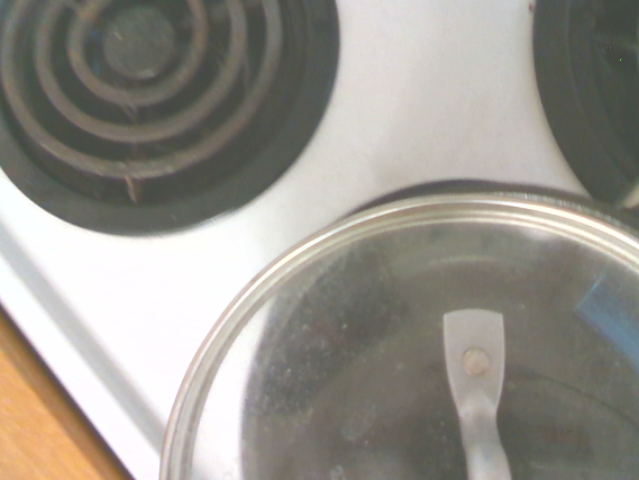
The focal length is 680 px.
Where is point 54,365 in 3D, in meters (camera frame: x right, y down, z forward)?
(-0.120, 0.057, 0.314)

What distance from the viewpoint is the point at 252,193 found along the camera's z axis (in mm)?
319

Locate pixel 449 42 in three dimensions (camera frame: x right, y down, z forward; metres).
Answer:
(0.062, -0.094, 0.324)

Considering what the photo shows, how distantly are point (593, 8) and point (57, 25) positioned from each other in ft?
0.838

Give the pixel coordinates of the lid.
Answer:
(434, 359)

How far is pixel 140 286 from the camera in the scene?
1.058 ft

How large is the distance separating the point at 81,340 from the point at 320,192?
130 mm

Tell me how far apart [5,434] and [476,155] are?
248 millimetres

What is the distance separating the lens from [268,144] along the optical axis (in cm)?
32.1

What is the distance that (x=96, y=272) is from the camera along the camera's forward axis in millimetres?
326

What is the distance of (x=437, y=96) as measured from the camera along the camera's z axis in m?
0.321

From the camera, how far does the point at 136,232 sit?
32.2 centimetres

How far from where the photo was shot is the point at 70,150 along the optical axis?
323mm

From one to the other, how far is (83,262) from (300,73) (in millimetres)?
137

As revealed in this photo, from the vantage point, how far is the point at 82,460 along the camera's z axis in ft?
0.989
